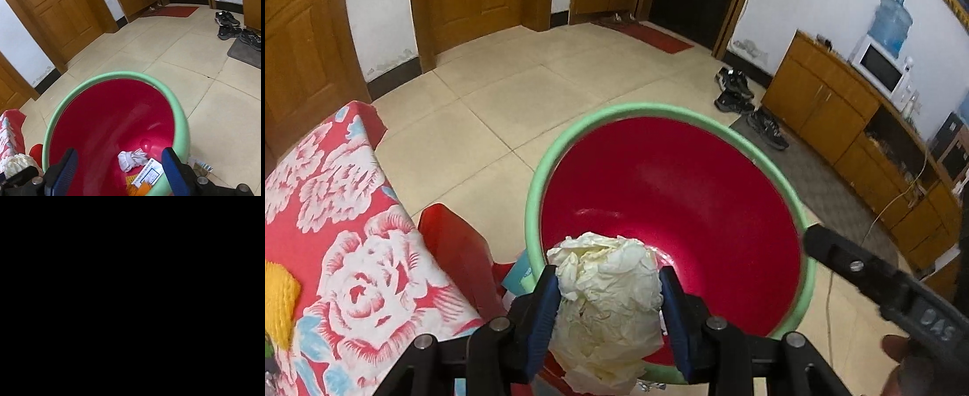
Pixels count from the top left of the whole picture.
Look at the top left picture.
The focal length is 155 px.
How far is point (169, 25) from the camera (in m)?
1.45
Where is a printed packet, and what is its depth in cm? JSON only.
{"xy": [147, 174], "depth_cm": 34.9}
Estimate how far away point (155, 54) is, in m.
1.21
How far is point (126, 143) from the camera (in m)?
0.42
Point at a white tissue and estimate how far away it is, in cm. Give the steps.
Position in the image: (131, 159)
Opposite edges: (118, 164), (146, 153)
Size in the image = √((146 − 118)² + (164 − 153)²) = 30 px
Real size ≈ 8.1 cm
Depth = focal length × real size / size in the image = 155 × 8.1 / 30 = 41.9 cm
